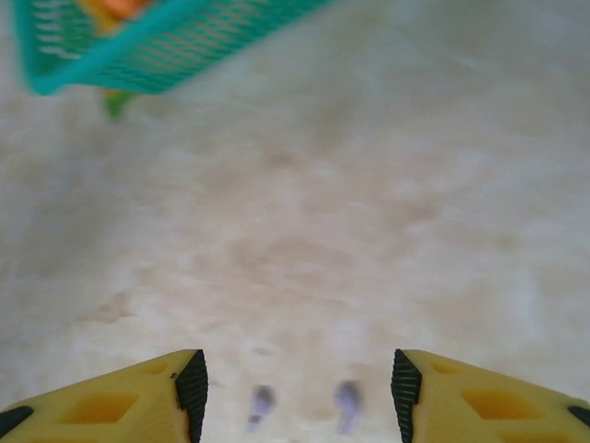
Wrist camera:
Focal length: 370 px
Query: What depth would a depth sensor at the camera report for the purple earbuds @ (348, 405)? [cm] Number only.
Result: 25.9
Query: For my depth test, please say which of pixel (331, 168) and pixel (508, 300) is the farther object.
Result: pixel (331, 168)
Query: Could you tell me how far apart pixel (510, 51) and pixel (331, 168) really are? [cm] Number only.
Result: 13.9
